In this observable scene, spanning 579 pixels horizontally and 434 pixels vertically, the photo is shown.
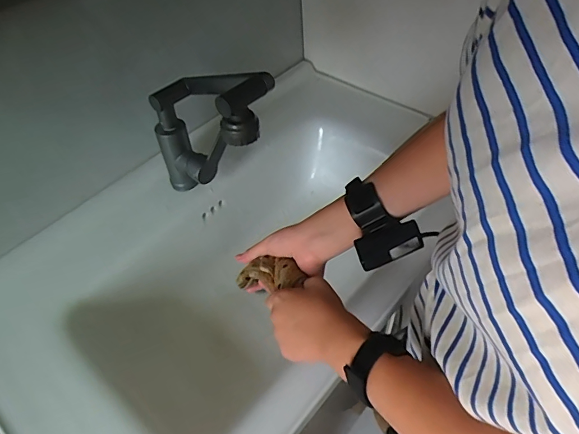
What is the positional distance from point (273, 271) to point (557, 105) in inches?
15.25

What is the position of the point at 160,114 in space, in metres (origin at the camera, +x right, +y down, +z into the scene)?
(-0.190, -0.151, 0.638)

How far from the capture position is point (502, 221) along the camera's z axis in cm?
21.4

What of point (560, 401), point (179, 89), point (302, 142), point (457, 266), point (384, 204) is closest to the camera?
point (560, 401)

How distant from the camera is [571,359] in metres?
0.17

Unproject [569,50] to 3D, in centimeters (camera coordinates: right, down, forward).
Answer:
(12.5, -7.5, 19.3)

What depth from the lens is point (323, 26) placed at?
869 mm

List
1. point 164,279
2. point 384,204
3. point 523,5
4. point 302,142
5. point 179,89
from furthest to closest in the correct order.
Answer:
point 302,142 > point 164,279 > point 179,89 > point 384,204 > point 523,5

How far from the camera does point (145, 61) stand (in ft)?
2.28

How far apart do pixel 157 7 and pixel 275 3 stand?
26.8 centimetres

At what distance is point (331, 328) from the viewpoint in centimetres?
42.7

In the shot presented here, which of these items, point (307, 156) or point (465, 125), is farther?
point (307, 156)

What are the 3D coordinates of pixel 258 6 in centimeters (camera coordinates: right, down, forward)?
(-5.6, -37.7, 77.5)

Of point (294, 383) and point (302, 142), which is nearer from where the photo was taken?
point (294, 383)

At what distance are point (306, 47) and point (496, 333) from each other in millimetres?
818

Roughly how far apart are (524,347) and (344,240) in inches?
12.05

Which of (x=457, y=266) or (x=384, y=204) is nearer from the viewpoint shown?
(x=457, y=266)

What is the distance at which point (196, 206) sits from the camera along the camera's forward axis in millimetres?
720

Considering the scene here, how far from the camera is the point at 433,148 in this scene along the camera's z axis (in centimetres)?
45.9

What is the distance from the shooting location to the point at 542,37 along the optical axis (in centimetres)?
20.9

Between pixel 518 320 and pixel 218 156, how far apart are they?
544 mm

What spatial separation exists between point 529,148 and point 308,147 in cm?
65.5

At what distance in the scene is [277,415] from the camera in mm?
489
